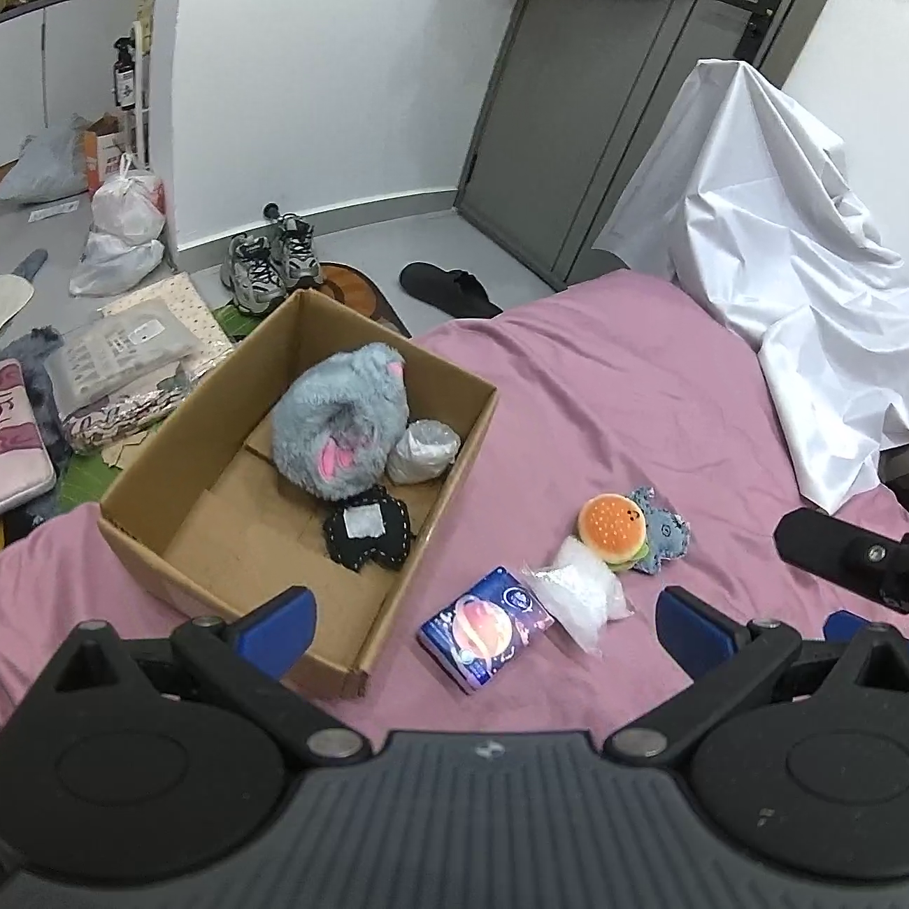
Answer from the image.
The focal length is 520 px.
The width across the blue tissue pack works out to 4.8 centimetres.
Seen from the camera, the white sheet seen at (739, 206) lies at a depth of 58.8 centimetres.
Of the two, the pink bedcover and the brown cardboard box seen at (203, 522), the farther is the pink bedcover.
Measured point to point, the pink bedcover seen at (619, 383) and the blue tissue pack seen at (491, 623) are 27.5 centimetres apart.
